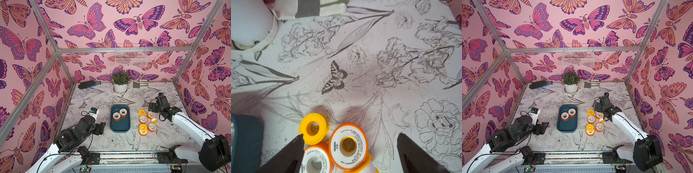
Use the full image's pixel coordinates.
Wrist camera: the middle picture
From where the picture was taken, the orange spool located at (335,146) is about 17.7 cm away.
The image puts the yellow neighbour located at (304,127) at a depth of 21.1 cm.
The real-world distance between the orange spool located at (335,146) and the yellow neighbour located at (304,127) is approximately 7.8 cm.
